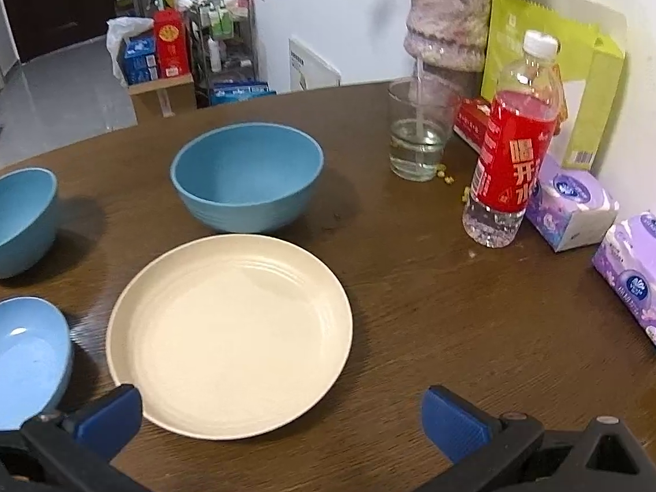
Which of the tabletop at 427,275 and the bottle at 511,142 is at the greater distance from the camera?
the tabletop
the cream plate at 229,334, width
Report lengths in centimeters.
20.0 centimeters
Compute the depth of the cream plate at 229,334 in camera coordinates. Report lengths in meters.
0.362 meters
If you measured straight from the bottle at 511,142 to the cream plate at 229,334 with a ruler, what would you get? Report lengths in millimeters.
303 millimeters
